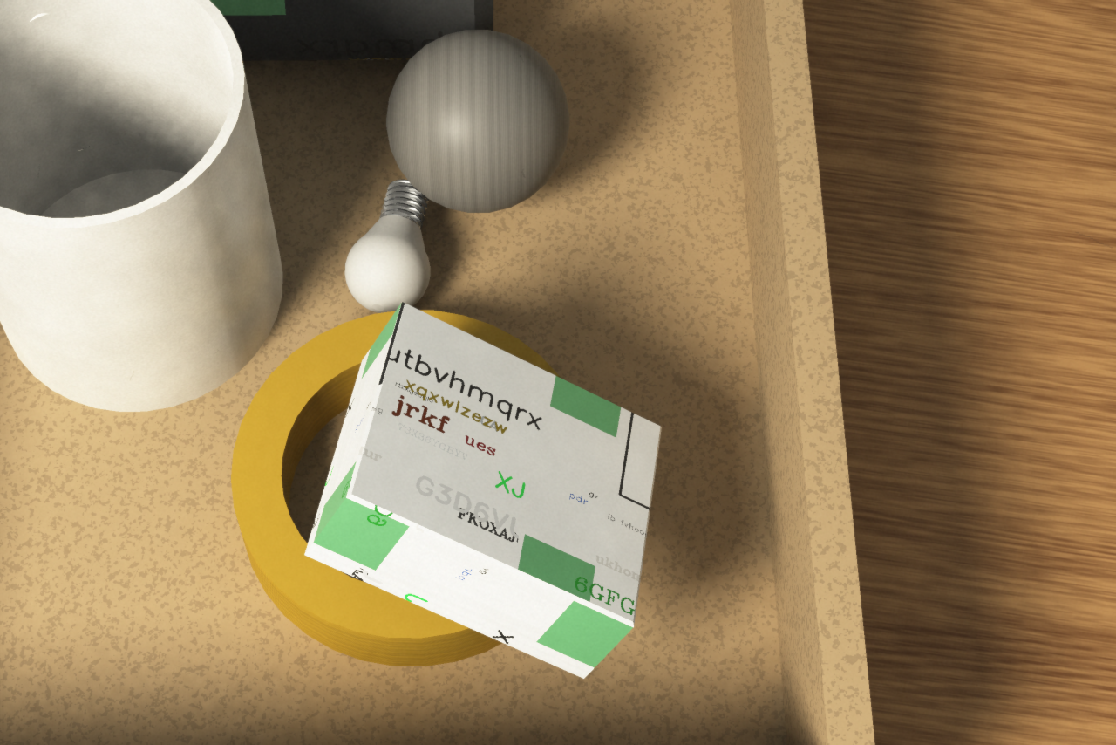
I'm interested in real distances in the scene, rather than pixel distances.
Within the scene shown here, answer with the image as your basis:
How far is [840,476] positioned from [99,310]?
8.27 inches

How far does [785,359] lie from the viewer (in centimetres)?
58.0

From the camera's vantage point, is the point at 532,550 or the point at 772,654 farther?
the point at 772,654

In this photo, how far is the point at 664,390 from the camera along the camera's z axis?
0.64 meters

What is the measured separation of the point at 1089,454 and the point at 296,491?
0.800 ft

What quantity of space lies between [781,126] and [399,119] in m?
0.12

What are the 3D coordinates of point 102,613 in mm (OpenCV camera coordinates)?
(-133, 70, 601)

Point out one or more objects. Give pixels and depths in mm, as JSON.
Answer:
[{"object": "bulb", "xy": [391, 254], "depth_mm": 628}]

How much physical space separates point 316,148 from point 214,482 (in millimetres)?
123

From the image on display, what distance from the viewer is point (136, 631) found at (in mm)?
599

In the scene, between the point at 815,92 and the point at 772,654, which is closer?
the point at 772,654

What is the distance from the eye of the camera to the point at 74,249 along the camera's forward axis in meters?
0.55

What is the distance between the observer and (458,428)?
21.39 inches

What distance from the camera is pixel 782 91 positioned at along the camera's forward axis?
23.78 inches

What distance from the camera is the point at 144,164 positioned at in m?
0.66

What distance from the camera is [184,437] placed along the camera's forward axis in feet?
2.06

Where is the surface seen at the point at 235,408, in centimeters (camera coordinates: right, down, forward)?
(-9.9, 1.1, 63.2)
